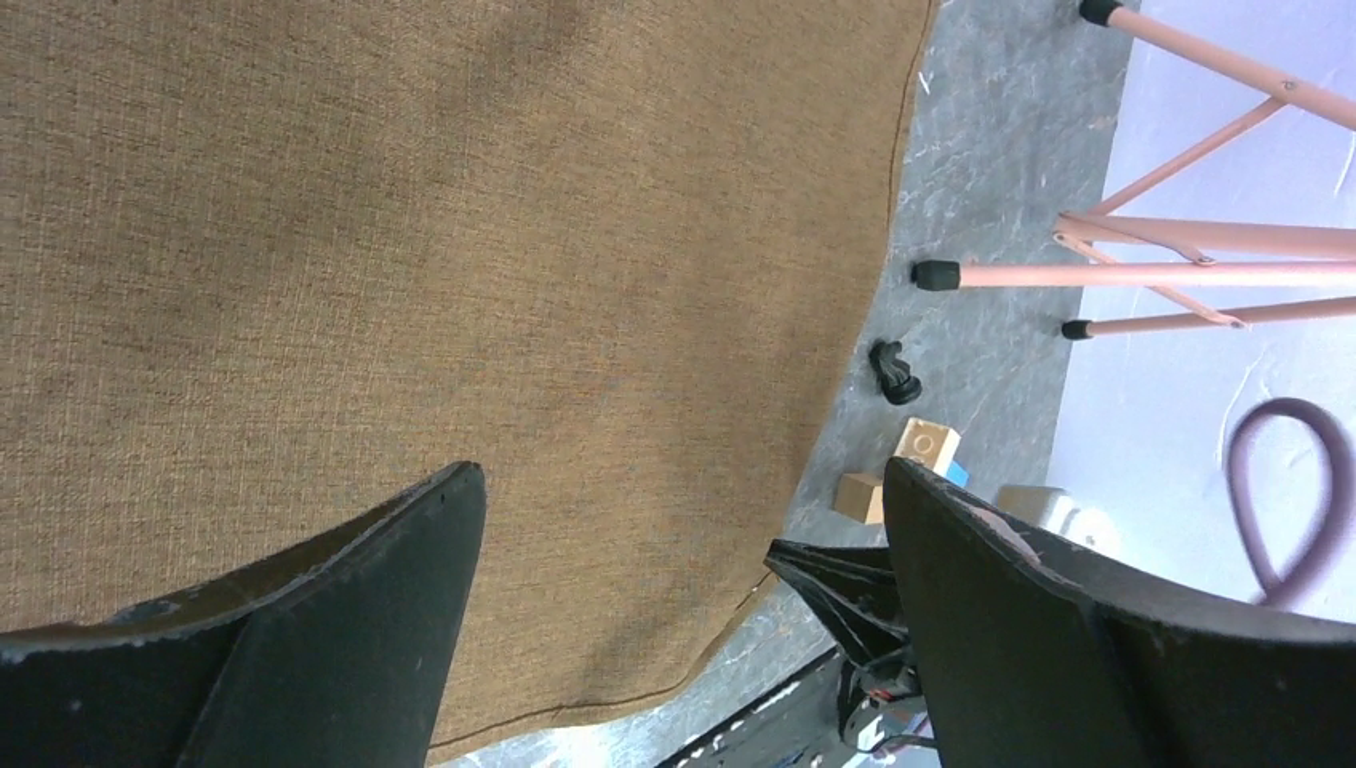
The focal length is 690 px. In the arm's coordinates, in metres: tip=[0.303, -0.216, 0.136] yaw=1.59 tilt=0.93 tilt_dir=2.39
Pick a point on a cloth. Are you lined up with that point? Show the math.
Cloth: at (416, 236)
Where the gripper would land if it went straight down: (435, 371)
Error right in the picture: about -0.002 m
Error up in the picture: about 0.046 m
Picture right, in the arm's axes = (cos(yaw), sin(yaw)) = (cos(1.59), sin(1.59)) = (-0.019, 1.000)
Picture up, in the arm's axes = (-sin(yaw), cos(yaw)) = (-1.000, -0.019)
Move = error right * picture right + error up * picture up = -0.002 * (-0.019, 1.000) + 0.046 * (-1.000, -0.019) = (-0.046, -0.003) m
Goal = tip + move = (0.303, -0.216) + (-0.046, -0.003) = (0.257, -0.219) m
Length of the move = sqrt((-0.046)^2 + (-0.003)^2) = 0.046 m
Lined up (within 0.02 m)? 0.046 >= 0.02, so no
